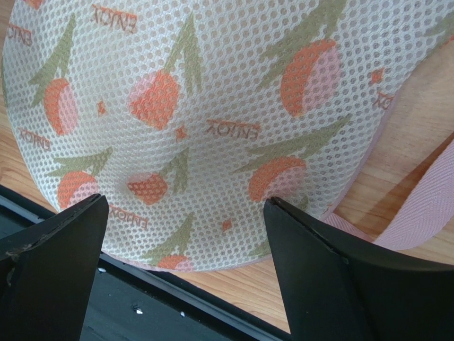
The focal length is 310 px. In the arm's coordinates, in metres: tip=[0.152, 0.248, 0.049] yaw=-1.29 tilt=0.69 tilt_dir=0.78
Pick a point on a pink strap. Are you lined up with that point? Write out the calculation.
Pink strap: at (448, 192)
Where the gripper would land if it went straight down: (185, 204)
Gap right in the picture ≈ 0.116 m
Gap up in the picture ≈ 0.008 m
Picture right, in the arm's axes = (cos(yaw), sin(yaw)) = (cos(-1.29), sin(-1.29)) = (0.277, -0.961)
Picture up, in the arm's axes = (-sin(yaw), cos(yaw)) = (0.961, 0.277)
Move = gap right × picture right + gap up × picture up = 0.116 × (0.277, -0.961) + 0.008 × (0.961, 0.277) = (0.040, -0.109) m
Goal = tip + move = (0.152, 0.248) + (0.040, -0.109) = (0.192, 0.139) m
Length of the move = √(0.040² + (-0.109)²) = 0.116 m
Lined up (within 0.02 m)? 0.116 ≥ 0.02, so no
